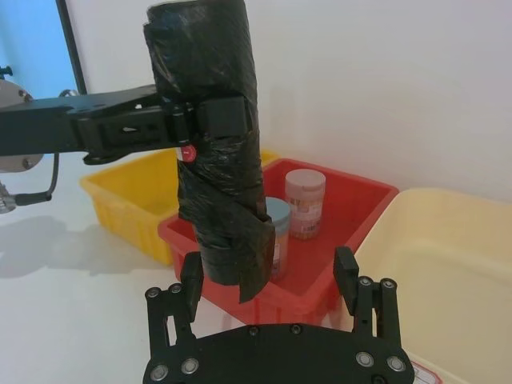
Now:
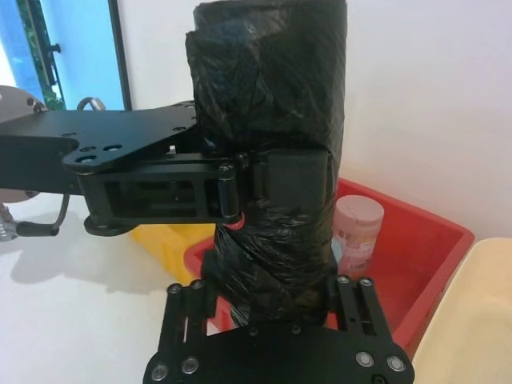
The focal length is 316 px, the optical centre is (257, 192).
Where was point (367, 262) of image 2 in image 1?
[317, 224]
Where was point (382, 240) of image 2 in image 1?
[330, 207]
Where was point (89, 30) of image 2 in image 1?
[41, 50]
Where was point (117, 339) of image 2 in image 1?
[104, 309]
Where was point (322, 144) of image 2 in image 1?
[239, 91]
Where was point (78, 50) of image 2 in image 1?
[31, 71]
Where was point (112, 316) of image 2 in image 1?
[97, 292]
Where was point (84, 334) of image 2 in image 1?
[73, 309]
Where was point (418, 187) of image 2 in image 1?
[356, 160]
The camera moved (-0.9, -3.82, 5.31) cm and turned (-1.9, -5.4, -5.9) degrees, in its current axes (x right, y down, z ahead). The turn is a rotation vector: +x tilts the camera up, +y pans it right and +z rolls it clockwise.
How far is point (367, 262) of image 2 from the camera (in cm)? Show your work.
In image 1: (317, 224)
Lens distortion: small
Without the rotation = (317, 224) rotated by (1.9, 5.4, 5.9) degrees = (345, 222)
Shift in y = 222 − 262 = -40 px
Pixels from centre = 222 − 192 = 30 px
Depth = (focal length × move down − pixels from centre × move ahead) ÷ shift = (316 × (-3.82) − 30 × 5.31) ÷ (-40) = (-1207.12 − 159.3) ÷ (-40) = -1366.42 ÷ (-40) = 34.2 cm
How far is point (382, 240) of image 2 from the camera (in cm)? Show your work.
In image 1: (330, 207)
Lens distortion: small
Without the rotation = (330, 207) rotated by (1.9, 5.4, 5.9) degrees = (361, 206)
Shift in y = 206 − 240 = -34 px
Pixels from centre = 206 − 192 = 14 px
Depth = (focal length × move down − pixels from centre × move ahead) ÷ shift = (316 × (-3.82) − 14 × 5.31) ÷ (-34) = (-1207.12 − 74.34) ÷ (-34) = -1281.46 ÷ (-34) = 37.7 cm
